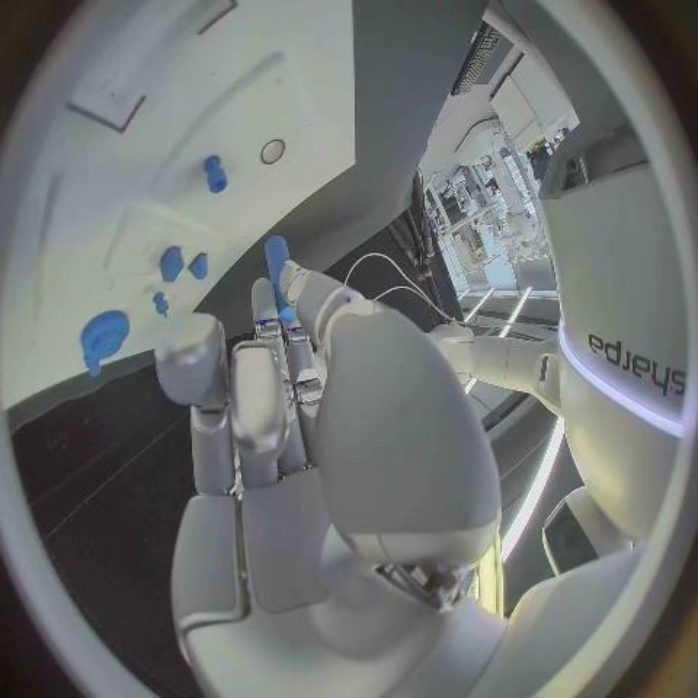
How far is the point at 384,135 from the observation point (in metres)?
0.187

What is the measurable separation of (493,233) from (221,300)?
373.6 centimetres

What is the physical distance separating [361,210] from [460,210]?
335.1 cm

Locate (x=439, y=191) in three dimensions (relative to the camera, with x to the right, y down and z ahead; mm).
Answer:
(1610, -2070, 2600)

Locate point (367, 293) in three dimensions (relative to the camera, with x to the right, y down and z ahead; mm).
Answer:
(87, -153, 666)

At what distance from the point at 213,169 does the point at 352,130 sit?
0.143m

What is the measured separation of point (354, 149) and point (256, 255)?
0.610 feet

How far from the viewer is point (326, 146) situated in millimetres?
158

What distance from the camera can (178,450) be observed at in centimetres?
63.9

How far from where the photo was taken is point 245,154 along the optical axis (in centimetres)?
11.2

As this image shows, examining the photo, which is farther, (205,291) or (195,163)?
(205,291)

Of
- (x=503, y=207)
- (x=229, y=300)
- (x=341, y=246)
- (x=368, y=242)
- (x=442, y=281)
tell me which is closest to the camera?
(x=229, y=300)

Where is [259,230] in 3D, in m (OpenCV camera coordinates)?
(-0.105, -0.120, 0.220)

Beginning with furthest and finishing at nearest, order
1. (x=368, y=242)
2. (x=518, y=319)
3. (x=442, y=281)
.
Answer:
(x=518, y=319)
(x=442, y=281)
(x=368, y=242)

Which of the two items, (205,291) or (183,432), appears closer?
(205,291)

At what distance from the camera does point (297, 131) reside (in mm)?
123

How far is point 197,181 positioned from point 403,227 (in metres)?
0.699

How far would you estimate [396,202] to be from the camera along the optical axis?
45.0 cm

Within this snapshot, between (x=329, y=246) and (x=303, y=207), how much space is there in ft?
0.746

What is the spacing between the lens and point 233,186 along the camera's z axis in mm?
132

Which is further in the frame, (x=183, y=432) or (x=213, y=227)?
(x=183, y=432)

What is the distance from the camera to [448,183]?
2.540 meters

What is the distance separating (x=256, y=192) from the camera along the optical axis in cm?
15.8
